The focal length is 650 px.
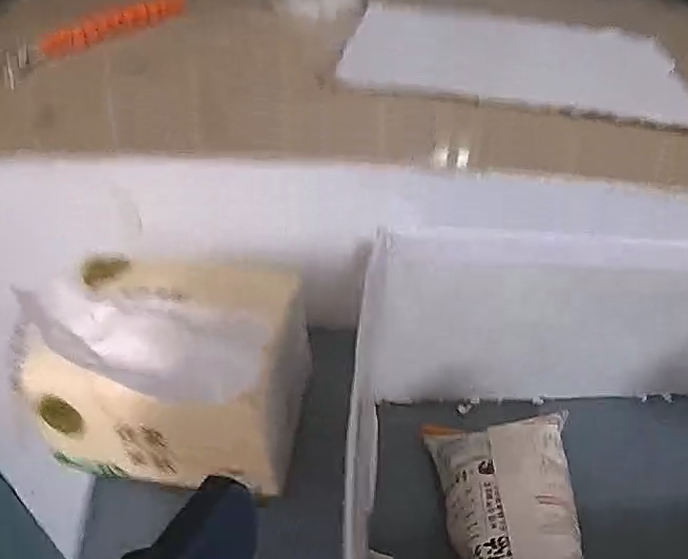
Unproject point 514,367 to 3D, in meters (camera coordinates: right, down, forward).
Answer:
(0.093, 0.049, 0.346)

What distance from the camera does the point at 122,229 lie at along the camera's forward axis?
38.0cm

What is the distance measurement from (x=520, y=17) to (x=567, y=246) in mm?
374

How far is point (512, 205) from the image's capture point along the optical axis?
1.145 feet

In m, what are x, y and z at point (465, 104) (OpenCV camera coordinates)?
(0.077, -0.115, 0.409)

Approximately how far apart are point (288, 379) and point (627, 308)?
18.0 centimetres

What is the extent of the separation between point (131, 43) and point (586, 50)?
388 millimetres

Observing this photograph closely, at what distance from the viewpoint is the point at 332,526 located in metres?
0.305

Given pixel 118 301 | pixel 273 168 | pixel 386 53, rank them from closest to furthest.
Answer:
pixel 118 301, pixel 273 168, pixel 386 53

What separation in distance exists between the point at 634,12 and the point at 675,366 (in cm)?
49.3

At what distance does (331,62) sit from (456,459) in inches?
11.84

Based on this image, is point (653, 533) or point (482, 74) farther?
point (482, 74)

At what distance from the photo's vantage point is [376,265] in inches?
10.93

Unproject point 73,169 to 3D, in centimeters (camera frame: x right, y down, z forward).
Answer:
(-16.5, -6.3, 35.9)

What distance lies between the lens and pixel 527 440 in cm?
29.4

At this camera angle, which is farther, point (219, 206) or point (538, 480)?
point (219, 206)

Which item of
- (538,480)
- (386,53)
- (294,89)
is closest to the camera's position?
(538,480)

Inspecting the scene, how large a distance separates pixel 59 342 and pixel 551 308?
24.4 cm

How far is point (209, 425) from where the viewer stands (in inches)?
11.00

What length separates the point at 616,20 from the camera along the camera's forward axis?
60.8 centimetres

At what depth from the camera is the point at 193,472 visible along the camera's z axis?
0.999ft

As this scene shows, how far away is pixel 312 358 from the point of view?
1.295 feet

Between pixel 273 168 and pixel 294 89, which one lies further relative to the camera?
pixel 294 89
